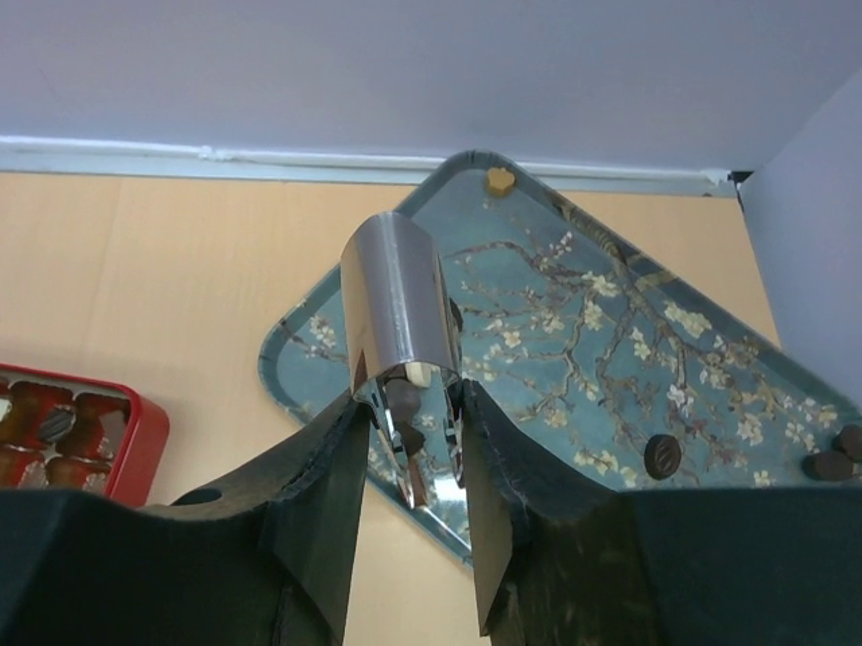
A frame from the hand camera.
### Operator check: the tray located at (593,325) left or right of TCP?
Right

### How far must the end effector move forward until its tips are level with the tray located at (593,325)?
8.4 in

